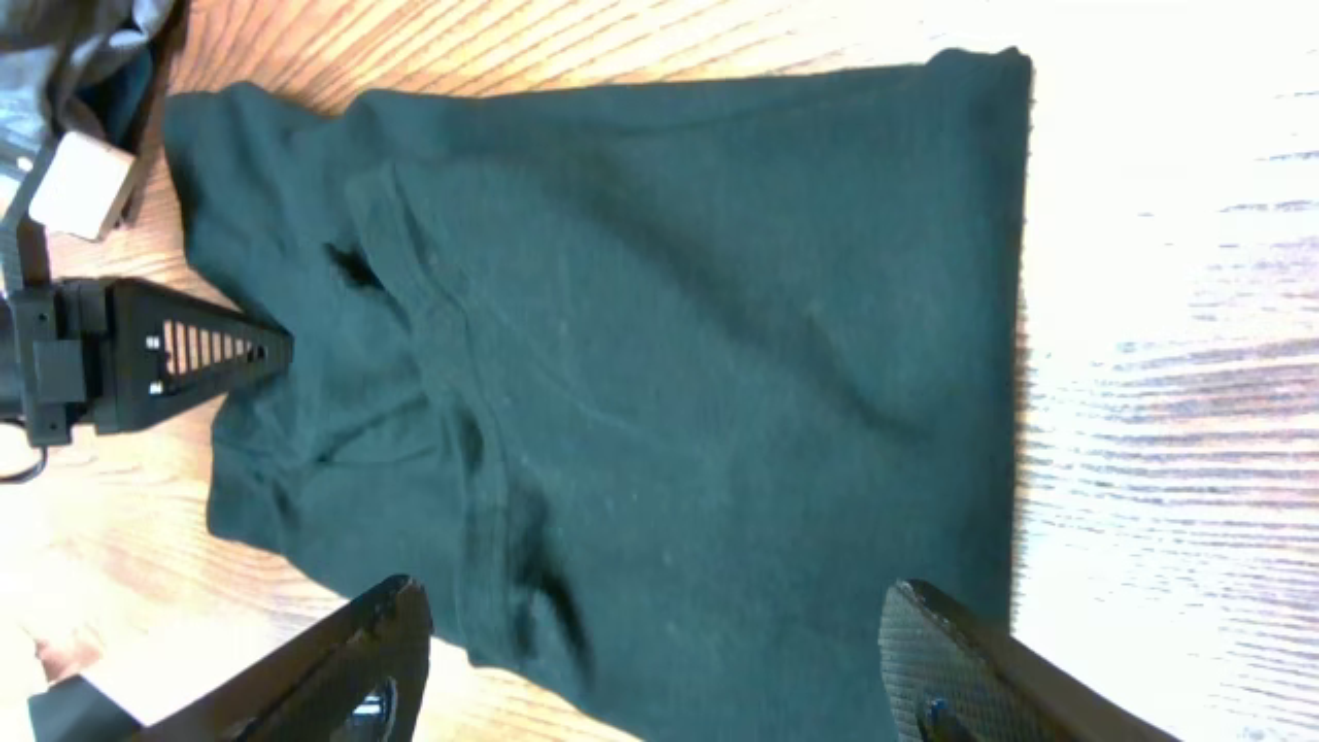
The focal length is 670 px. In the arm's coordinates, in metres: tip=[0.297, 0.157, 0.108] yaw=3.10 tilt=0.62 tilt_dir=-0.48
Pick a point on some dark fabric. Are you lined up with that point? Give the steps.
Dark fabric: pixel (633, 413)
Going straight down, the gripper lands at: (871, 433)
Gap right in the picture ≈ -0.078 m
Gap up in the picture ≈ -0.004 m
Picture right, in the arm's axes = (cos(yaw), sin(yaw)) = (cos(3.10), sin(3.10)) = (-0.999, 0.042)
Picture up, in the arm's axes = (-sin(yaw), cos(yaw)) = (-0.042, -0.999)
Move = gap right × picture right + gap up × picture up = -0.078 × (-0.999, 0.042) + (-0.004) × (-0.042, -0.999) = (0.078, 0.001) m
Target = tip + move = (0.297, 0.157) + (0.078, 0.001) = (0.375, 0.158) m
Distance to move = √(0.078² + 0.001²) = 0.078 m
Lined up (within 0.02 m)? 0.078 ≥ 0.02, so no
